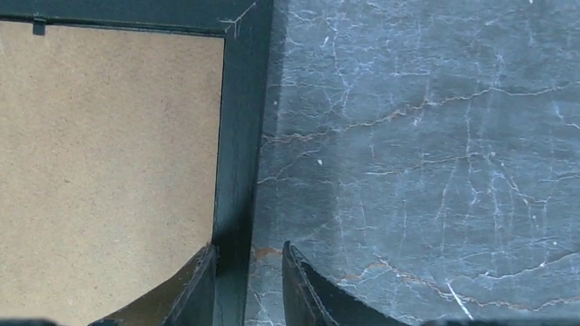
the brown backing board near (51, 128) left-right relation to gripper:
Left
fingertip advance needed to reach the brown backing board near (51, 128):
1.5 inches
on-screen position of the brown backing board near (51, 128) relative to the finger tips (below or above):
Above
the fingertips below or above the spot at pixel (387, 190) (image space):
Below
